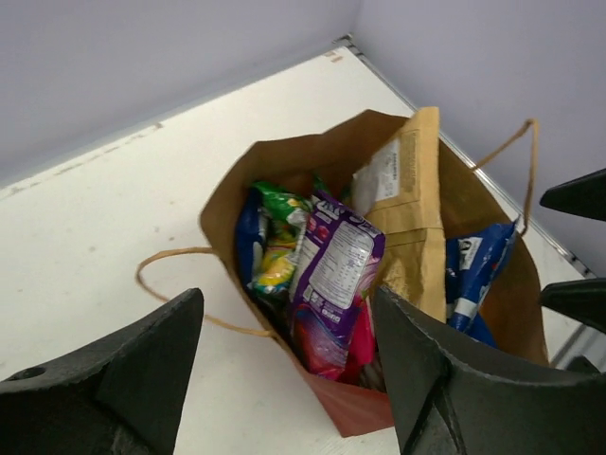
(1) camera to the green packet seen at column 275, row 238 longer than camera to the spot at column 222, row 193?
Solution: Yes.
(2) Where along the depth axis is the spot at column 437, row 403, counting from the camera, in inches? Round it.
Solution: 3 in.
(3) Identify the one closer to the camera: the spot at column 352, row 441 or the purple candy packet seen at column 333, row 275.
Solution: The purple candy packet seen at column 333, row 275.
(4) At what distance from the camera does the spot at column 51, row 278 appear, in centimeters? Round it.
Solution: 49 cm.
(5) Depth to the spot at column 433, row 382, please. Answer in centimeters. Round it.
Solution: 8 cm.
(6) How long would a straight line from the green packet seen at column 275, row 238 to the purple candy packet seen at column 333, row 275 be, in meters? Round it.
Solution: 0.12 m.
